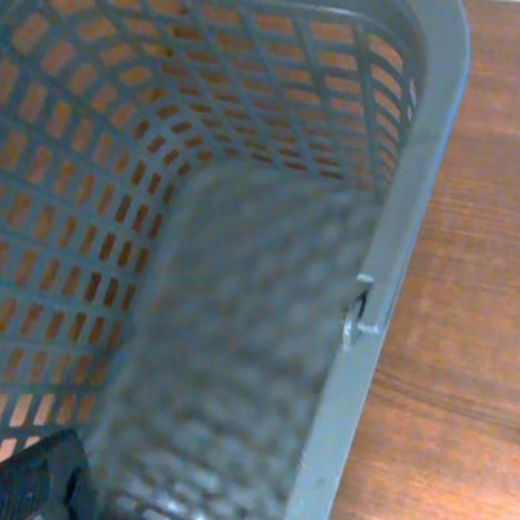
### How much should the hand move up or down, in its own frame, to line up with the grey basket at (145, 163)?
Down by 36 millimeters.

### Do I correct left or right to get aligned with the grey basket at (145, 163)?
Left.

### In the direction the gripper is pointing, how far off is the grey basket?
390 millimeters.

